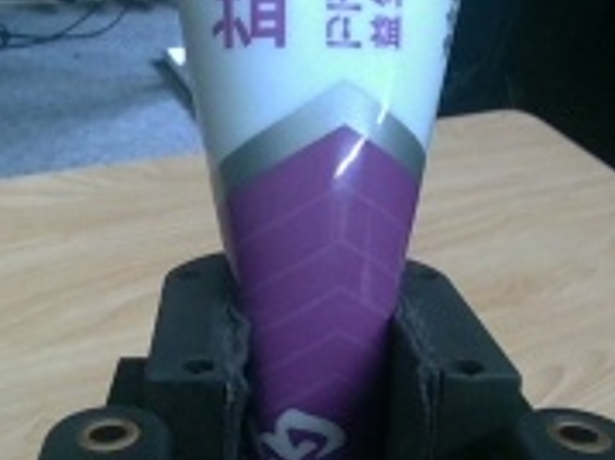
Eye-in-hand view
### distance camera pixel 572,94
In cm, please. A rough figure will do.
Somewhere near 158 cm.

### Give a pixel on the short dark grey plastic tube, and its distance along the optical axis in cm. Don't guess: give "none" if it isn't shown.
none

### Measure how far pixel 400,77 and pixel 8,406 are from each other. In cm, please. A rough figure will do.
Just about 29 cm.

